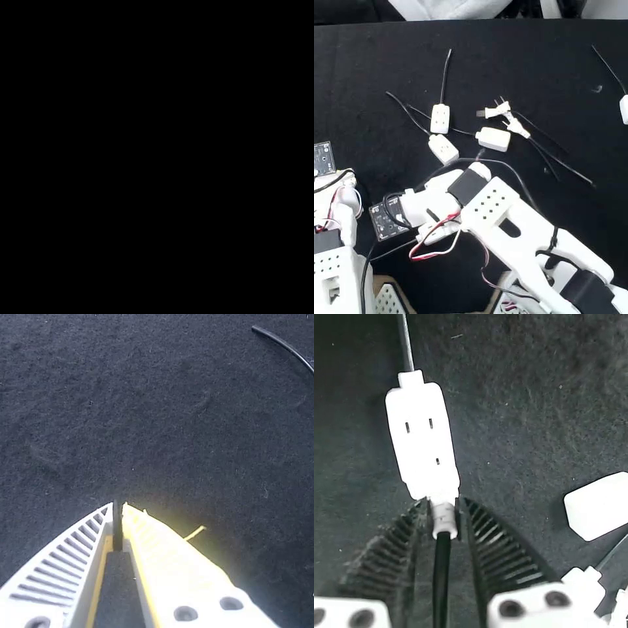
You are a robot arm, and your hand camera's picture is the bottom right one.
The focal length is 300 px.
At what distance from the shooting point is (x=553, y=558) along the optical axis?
22.7 centimetres

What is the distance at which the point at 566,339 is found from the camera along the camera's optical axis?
6.49 inches

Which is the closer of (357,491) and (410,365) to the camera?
(410,365)

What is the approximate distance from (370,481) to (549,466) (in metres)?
0.113

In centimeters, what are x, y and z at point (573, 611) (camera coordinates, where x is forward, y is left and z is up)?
(7.4, -2.5, -3.4)

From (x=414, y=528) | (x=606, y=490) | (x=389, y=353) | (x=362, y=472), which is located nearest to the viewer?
(x=414, y=528)

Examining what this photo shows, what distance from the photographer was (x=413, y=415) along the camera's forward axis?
14.6cm

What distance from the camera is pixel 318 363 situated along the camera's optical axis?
145mm

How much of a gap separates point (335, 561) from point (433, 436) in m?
0.107

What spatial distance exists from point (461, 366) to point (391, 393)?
0.041 meters

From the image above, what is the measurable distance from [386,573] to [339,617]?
0.020 metres

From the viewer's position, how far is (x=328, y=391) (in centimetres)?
15.1

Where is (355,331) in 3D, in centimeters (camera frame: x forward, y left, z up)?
(14.3, 5.6, 6.8)

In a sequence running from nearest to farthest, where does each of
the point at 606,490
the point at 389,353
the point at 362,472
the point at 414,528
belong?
1. the point at 414,528
2. the point at 389,353
3. the point at 362,472
4. the point at 606,490

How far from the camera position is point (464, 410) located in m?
0.169

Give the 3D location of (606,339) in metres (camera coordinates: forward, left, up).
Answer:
(0.169, -0.076, 0.074)

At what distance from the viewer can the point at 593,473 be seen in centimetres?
20.3

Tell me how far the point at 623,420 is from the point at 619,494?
0.048 metres

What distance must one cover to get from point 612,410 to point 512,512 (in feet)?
0.296

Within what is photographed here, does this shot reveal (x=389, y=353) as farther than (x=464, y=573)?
No

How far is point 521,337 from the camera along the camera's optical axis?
16.0 centimetres

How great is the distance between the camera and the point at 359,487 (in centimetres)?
17.4

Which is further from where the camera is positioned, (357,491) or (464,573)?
(464,573)
